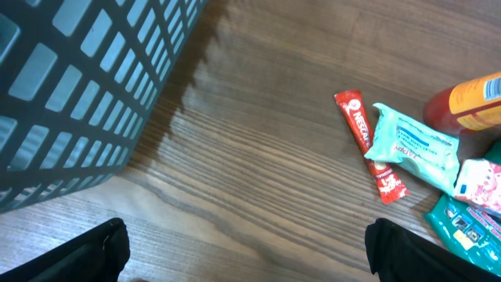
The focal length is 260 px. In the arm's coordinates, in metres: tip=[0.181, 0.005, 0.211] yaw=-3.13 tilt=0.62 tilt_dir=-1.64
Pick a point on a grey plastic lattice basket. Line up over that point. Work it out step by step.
Grey plastic lattice basket: at (70, 86)
Spot straight below the gripper: (240, 197)
Offset right in the image ≈ -0.106 m
Offset up in the image ≈ 0.074 m
Image right, in the arm's axes = (cos(yaw), sin(yaw)) = (cos(-3.13), sin(-3.13)) = (-1.000, -0.012)
Image up, in the arm's axes = (-sin(yaw), cos(yaw)) = (0.012, -1.000)
Move = offset right × image right + offset up × image up = -0.106 × (-1.000, -0.012) + 0.074 × (0.012, -1.000) = (0.107, -0.073) m
New position = tip + move = (0.181, 0.005) + (0.107, -0.073) = (0.288, -0.068) m
Distance to move = √(0.107² + (-0.073)²) = 0.130 m
Lined up to begin with (within 0.02 m)? 0.130 ≥ 0.02, so no
